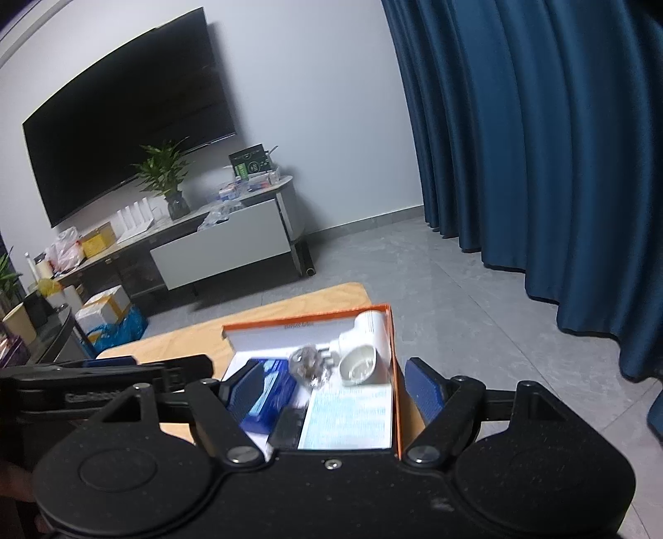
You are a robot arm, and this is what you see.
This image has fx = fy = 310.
Input: Looking at this photo, would you say the black charger plug @ (288, 429) is nearer to the camera than the blue bag @ (127, 331)?
Output: Yes.
Input: Could you estimate how far the TV stand @ (223, 245) is from the camera, in meters?
Output: In this image, the depth of the TV stand @ (223, 245) is roughly 1.21 m.
Input: Work out how far the surface at (99, 126) is from the camera's viewpoint. [meters]
Output: The scene depth at the surface at (99, 126) is 1.15 m.
Input: Where along the depth axis is the surface at (421, 133), counting from the camera, in meters?
Output: The camera is separated from the surface at (421, 133) by 1.32 m.
Input: If I'm looking through this camera, how far away is the plant @ (163, 178), in meters?
Output: The plant @ (163, 178) appears at a camera distance of 1.25 m.
Input: Is the wall TV @ (124, 137) more than 0.49 m from where the picture was taken?
Output: Yes.
Input: Who's closer to the camera, the surface at (275, 322) or the surface at (275, 234)?
Output: Of the surface at (275, 322) and the surface at (275, 234), the camera is closer to the surface at (275, 322).
Input: Report the depth value at the surface at (124, 248). [meters]
Output: Seen from the camera, the surface at (124, 248) lies at a depth of 1.24 m.
